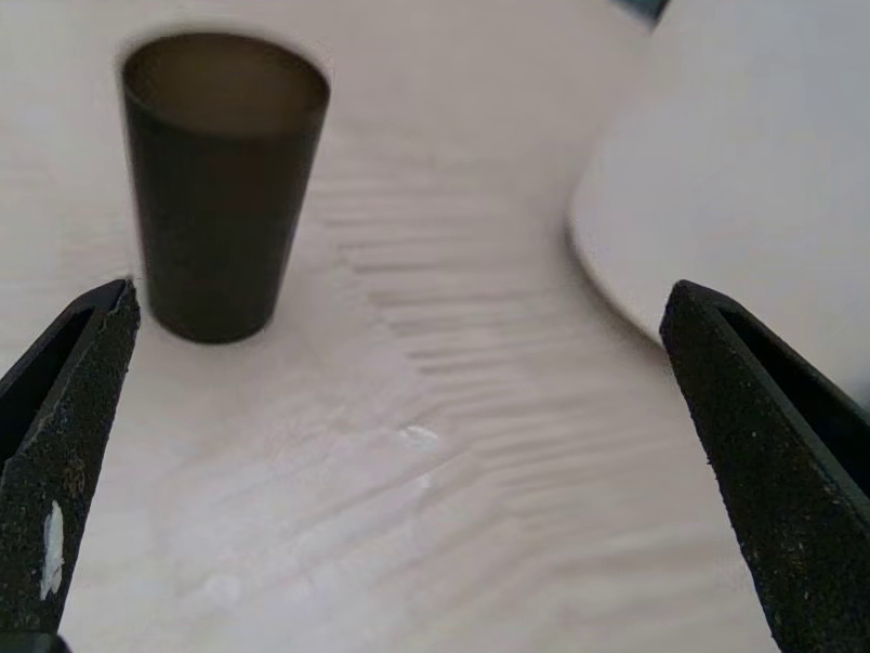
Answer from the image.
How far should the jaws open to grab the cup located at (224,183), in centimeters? 6.5 cm
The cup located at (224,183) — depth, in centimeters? 25.0 cm
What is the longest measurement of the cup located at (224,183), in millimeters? 127 mm
